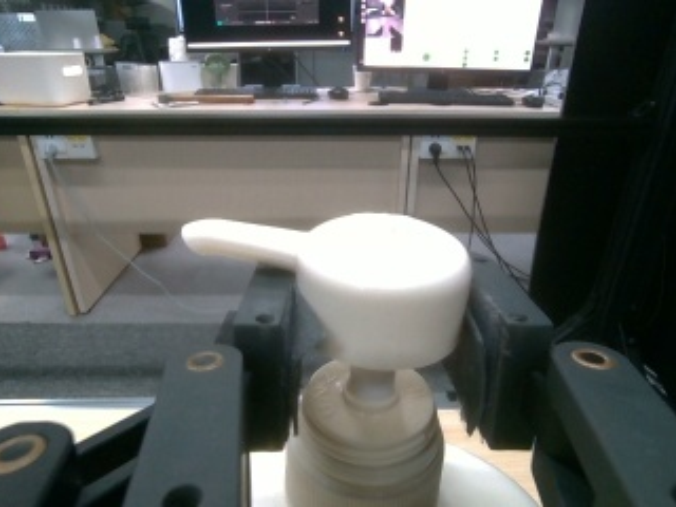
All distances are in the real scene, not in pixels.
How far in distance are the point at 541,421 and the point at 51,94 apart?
1607 mm

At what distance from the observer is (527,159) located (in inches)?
57.53

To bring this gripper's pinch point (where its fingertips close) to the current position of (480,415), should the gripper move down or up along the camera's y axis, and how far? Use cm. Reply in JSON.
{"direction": "down", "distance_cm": 2.2}

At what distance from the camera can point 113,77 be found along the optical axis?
5.152 feet

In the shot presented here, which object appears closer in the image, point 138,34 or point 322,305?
point 322,305

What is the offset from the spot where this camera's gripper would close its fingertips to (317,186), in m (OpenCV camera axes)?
(-0.074, -0.225, 1.399)

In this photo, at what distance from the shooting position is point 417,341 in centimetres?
8.1

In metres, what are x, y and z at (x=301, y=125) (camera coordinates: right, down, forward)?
(-0.077, -0.266, 0.956)

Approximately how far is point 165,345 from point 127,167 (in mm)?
594

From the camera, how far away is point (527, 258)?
5.424 ft

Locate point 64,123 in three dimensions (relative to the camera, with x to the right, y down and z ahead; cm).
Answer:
(-55.6, -26.4, 91.8)

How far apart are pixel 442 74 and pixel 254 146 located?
0.72 meters

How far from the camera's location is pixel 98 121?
0.92m

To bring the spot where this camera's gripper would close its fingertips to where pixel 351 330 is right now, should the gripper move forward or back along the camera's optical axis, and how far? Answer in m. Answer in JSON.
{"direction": "back", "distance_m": 0.031}

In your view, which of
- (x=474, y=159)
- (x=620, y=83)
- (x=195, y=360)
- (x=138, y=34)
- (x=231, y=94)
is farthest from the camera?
(x=138, y=34)

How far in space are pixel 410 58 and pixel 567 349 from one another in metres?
1.67

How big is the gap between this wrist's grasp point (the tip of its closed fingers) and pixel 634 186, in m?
1.14

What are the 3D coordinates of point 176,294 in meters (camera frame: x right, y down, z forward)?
(-0.640, 0.163, 1.806)

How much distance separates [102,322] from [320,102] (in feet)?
3.59

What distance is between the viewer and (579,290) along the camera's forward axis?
4.056 ft

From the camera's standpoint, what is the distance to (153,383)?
1.37m

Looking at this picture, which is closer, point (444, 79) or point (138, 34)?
point (444, 79)

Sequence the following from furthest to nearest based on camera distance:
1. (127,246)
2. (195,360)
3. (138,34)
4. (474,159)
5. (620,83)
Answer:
(138,34), (127,246), (474,159), (620,83), (195,360)

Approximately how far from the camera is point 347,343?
0.08m

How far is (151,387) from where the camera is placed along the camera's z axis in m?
1.36

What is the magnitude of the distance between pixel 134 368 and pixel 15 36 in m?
4.19

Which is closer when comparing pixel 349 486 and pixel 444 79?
pixel 349 486
